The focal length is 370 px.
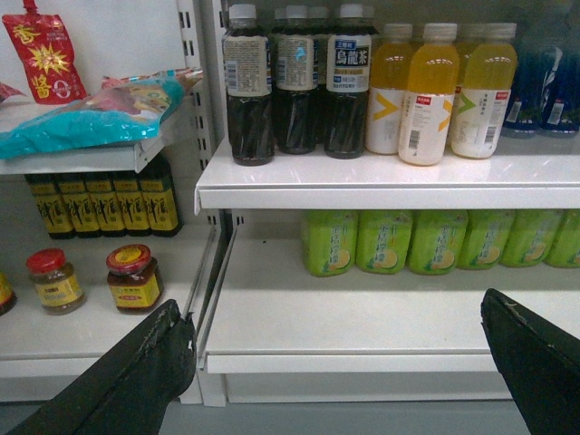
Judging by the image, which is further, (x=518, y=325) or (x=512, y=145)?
(x=512, y=145)

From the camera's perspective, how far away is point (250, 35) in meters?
0.473

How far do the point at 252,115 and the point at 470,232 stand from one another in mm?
467

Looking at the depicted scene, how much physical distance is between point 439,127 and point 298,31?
240 mm

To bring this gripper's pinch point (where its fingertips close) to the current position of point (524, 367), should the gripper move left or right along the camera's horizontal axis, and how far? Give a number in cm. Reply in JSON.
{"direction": "right", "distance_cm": 4.4}

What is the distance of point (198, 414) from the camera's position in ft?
2.222

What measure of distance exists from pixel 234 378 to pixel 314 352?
0.178m

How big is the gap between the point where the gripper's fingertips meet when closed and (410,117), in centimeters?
47.4

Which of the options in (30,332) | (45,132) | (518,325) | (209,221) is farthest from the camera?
(209,221)

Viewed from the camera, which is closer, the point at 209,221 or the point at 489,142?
the point at 489,142

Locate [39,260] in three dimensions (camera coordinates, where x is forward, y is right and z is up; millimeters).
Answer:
(599, -424, -63)

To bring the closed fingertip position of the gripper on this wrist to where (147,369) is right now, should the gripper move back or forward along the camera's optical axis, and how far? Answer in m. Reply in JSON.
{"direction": "back", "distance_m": 0.021}

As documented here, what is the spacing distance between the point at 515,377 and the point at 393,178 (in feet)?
1.448

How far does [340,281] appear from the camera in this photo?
2.359 ft

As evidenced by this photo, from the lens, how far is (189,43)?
72.8 cm

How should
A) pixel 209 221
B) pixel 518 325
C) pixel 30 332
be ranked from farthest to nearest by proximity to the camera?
pixel 209 221 → pixel 30 332 → pixel 518 325

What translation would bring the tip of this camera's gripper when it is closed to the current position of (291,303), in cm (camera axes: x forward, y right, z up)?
(57.2, -1.7, -12.6)

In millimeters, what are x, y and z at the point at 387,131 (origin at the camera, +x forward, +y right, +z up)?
(563, 141, 141)

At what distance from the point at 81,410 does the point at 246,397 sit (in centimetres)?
69.7

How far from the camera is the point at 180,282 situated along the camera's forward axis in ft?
2.370

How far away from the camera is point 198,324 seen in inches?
24.79

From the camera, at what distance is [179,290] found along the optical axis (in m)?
0.703

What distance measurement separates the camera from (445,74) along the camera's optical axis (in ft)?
1.577

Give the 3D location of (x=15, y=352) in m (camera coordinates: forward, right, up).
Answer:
(0.578, -0.446, -0.208)

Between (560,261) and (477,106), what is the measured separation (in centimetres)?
43.1

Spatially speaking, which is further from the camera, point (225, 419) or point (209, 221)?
point (209, 221)

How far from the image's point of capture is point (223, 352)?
586 millimetres
